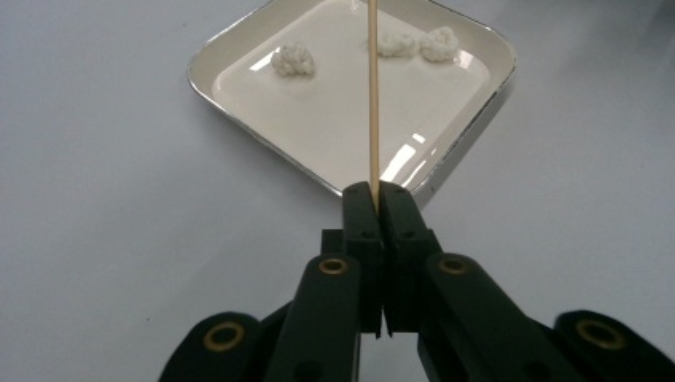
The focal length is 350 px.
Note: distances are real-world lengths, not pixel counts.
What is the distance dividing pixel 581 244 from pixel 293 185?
14.2cm

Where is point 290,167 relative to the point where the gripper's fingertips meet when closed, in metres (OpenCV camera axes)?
(-0.034, -0.020, 0.069)

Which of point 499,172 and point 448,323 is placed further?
point 499,172

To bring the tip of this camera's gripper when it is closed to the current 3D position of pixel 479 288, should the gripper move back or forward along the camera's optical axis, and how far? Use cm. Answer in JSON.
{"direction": "back", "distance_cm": 5.0}

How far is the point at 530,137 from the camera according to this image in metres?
0.194

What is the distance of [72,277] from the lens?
15.2 centimetres

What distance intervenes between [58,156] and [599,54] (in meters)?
0.336

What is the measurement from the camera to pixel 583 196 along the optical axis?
17.5 centimetres

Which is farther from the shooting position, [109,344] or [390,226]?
[109,344]

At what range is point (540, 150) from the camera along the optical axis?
0.189m

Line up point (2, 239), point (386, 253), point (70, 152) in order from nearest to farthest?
1. point (386, 253)
2. point (2, 239)
3. point (70, 152)

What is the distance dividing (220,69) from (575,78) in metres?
0.222

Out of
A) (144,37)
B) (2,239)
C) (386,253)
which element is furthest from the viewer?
(144,37)

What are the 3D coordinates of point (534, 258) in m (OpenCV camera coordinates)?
(0.091, 0.031, 0.159)

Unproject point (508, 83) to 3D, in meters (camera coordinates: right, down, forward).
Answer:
(0.107, -0.067, 0.215)

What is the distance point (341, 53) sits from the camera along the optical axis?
223mm

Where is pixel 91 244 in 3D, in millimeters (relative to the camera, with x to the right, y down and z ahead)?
(-115, 25, 160)

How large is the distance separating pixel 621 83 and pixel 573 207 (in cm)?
10.6

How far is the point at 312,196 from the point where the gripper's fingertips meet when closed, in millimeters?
64

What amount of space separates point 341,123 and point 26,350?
0.173 meters

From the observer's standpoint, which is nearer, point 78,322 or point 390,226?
point 390,226

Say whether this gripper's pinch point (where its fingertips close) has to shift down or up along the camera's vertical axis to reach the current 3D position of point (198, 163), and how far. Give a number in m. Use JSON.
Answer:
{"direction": "up", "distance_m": 0.022}

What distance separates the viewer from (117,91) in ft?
0.682

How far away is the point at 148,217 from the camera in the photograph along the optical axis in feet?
0.548

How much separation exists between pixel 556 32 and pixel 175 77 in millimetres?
259

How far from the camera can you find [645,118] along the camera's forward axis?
0.661ft

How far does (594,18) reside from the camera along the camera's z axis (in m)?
0.248
